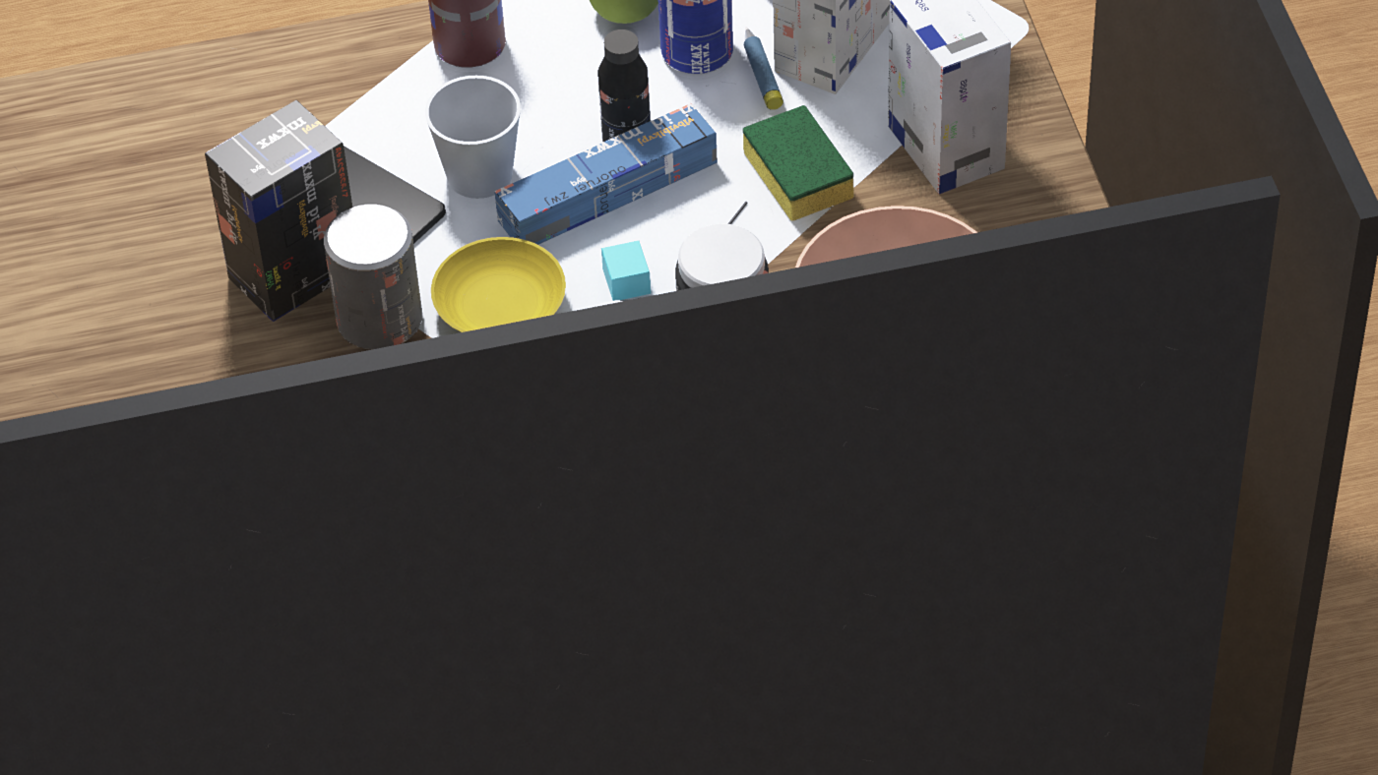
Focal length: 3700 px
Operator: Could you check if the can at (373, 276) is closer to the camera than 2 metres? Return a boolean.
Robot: False
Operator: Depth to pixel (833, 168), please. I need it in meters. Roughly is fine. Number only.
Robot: 3.2
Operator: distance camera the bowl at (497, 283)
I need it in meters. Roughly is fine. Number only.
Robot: 3.2
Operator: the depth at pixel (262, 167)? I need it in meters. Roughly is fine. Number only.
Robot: 3.1
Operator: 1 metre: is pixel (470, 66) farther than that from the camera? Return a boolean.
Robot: True
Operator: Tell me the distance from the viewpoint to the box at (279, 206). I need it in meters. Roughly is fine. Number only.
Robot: 3.1
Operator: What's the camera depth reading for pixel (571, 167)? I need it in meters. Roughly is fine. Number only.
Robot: 3.2
